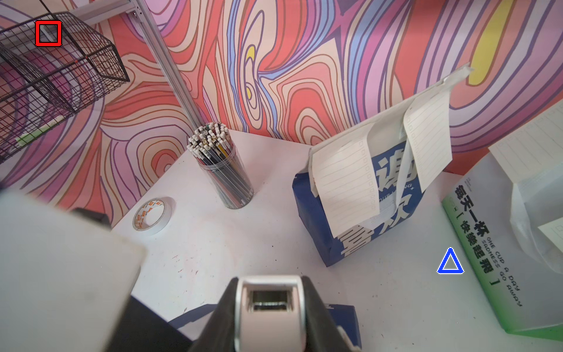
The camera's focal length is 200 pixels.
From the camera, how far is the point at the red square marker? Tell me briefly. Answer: Estimated at 15.3in.
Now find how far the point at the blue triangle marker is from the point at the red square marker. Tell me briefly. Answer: Around 33.5in.
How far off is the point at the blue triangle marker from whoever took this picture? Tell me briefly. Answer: 13.3in, roughly.
